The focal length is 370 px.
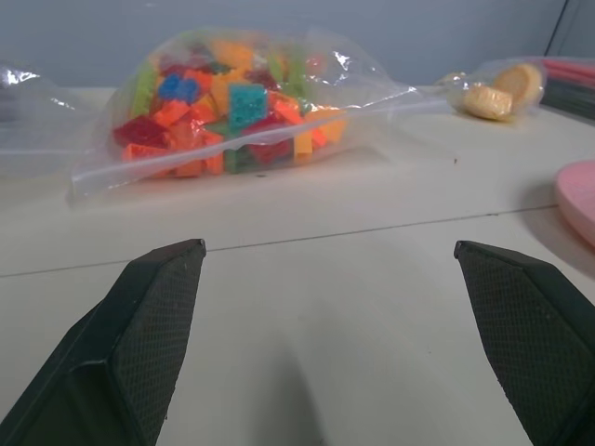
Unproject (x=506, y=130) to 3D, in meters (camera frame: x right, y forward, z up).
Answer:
(0.263, 0.459, 0.118)

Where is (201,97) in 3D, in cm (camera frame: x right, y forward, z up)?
(-8.2, 31.4, 10.9)

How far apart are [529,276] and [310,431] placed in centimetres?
9.6

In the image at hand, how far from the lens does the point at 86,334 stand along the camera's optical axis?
59 mm

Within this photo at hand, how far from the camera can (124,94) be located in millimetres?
325

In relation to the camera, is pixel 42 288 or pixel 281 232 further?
pixel 281 232

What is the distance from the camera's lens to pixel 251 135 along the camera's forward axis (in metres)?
0.267

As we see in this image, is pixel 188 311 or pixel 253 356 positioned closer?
pixel 188 311

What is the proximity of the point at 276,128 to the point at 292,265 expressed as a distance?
116 mm

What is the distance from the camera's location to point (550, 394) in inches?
2.52

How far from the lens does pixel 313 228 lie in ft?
0.806

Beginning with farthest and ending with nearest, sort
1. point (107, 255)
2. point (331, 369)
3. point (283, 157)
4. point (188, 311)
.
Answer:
point (283, 157)
point (107, 255)
point (331, 369)
point (188, 311)

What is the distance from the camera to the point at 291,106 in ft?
1.064

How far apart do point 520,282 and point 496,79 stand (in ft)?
1.787

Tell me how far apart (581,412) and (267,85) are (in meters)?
0.332

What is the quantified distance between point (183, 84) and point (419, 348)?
0.286m

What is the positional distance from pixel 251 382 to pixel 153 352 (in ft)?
0.287

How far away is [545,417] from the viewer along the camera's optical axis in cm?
6.5

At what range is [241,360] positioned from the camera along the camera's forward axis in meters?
0.153

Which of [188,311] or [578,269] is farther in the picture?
[578,269]

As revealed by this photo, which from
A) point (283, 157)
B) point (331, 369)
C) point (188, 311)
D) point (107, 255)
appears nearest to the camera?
point (188, 311)

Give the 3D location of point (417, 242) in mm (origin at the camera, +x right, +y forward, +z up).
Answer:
(78, 237, -12)

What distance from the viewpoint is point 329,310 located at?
0.593ft
